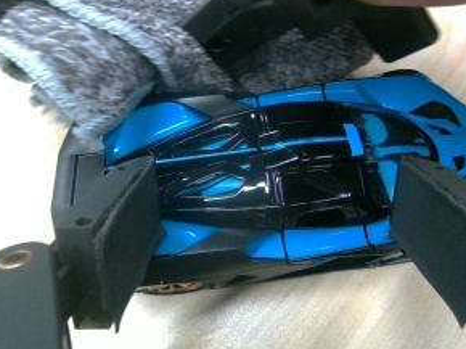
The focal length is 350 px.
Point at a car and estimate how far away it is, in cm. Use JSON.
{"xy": [277, 161], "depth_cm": 10.3}
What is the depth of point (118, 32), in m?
0.106
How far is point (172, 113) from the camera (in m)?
0.117
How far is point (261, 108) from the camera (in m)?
0.117
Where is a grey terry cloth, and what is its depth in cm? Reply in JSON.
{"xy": [82, 32], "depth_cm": 10.6}
